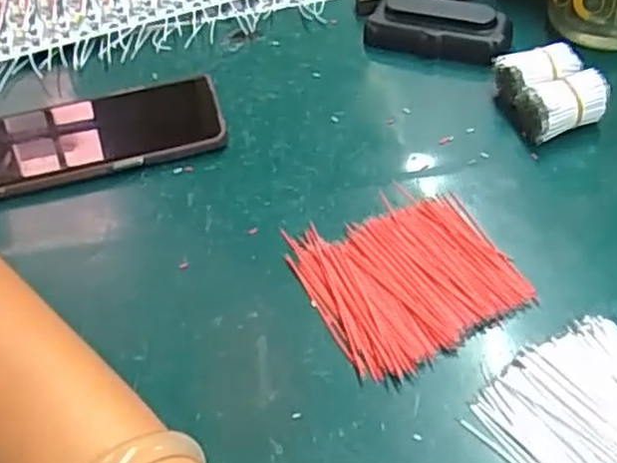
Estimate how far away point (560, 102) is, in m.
0.42
